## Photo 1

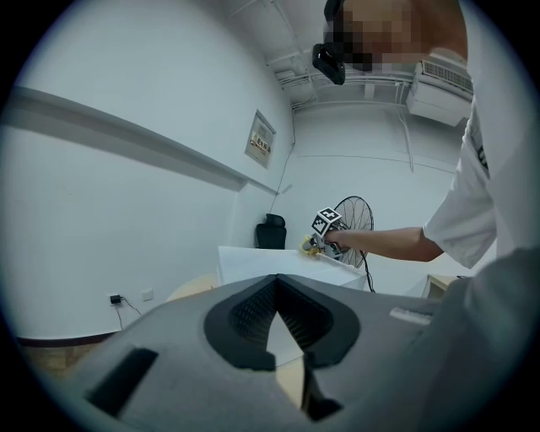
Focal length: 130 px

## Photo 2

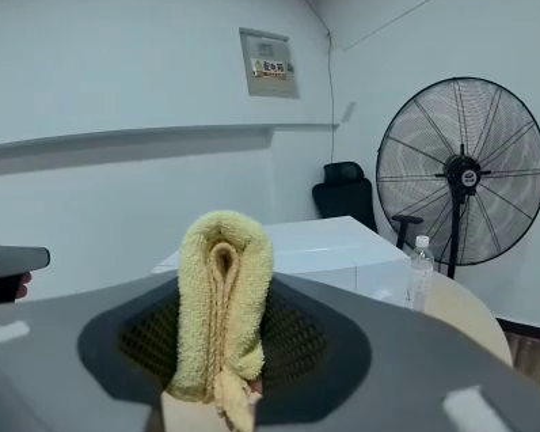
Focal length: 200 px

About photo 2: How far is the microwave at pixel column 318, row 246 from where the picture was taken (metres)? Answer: about 0.43 m
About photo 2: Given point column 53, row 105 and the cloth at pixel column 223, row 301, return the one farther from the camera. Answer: point column 53, row 105
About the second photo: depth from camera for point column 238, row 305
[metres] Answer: about 0.07 m
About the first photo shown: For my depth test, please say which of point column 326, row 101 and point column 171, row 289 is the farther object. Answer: point column 326, row 101
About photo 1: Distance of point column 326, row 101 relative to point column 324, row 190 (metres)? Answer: about 1.51 m
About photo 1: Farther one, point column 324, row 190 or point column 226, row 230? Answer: point column 324, row 190
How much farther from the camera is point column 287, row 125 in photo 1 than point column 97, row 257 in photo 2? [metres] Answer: 0.74 m
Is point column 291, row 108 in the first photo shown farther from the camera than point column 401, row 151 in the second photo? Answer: yes
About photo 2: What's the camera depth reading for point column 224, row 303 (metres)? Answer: about 0.07 m
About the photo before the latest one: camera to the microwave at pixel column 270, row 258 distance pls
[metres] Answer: about 0.42 m
